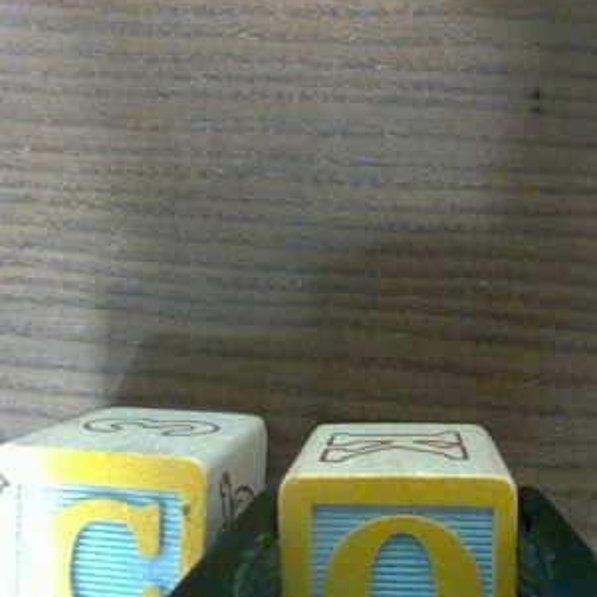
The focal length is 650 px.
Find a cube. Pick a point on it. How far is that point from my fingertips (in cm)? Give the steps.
Where the fingertips would meet: at (379, 530), depth ≈ 9.5 cm
Cube: at (395, 490), depth ≈ 7.6 cm
Forward = object depth - fingertip depth = 7.6 - 9.5 = -1.9 cm
Right of the fingertips ≈ 0.2 cm
Down from the fingertips ≈ -1.1 cm
Straight-line distance = √(forward² + right² + down²) = √((-1.9)² + 0.2² + (-1.1)²) = 2.2 cm
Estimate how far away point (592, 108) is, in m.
0.107
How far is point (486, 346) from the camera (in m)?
0.109
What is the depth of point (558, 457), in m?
0.108
